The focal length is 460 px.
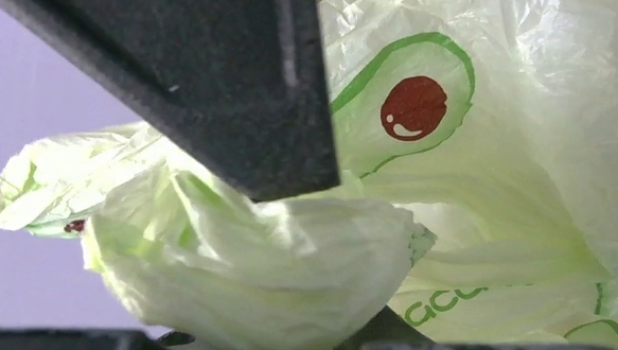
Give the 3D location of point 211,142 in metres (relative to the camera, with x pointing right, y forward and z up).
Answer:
(-0.011, 0.054, 0.004)

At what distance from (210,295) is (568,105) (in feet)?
0.470

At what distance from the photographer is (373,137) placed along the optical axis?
5.78 inches

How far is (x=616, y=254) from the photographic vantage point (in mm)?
154

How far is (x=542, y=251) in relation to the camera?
15.3 centimetres

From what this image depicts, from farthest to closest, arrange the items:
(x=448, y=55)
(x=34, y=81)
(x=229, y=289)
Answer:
(x=34, y=81) > (x=448, y=55) > (x=229, y=289)

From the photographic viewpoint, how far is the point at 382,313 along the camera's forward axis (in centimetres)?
8.8

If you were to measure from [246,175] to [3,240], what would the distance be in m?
0.577

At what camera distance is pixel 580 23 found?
15.8cm

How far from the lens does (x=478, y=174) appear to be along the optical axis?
156 millimetres

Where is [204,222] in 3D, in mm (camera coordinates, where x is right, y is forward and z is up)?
(-17, 77, -8)

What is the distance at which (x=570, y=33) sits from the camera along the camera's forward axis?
0.518 ft

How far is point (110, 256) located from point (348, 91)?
0.091 m

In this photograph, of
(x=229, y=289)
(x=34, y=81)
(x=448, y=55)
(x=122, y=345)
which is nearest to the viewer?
(x=122, y=345)

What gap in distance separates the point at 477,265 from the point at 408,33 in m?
0.078

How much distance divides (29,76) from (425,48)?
20.40 inches

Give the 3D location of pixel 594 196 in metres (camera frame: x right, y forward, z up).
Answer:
(0.101, 0.155, -0.008)

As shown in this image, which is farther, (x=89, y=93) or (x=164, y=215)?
(x=89, y=93)

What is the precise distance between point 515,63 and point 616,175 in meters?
0.054

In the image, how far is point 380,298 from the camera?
0.076 metres

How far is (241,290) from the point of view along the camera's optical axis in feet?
0.235

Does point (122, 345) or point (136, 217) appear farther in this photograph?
point (136, 217)

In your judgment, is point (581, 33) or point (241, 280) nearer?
point (241, 280)
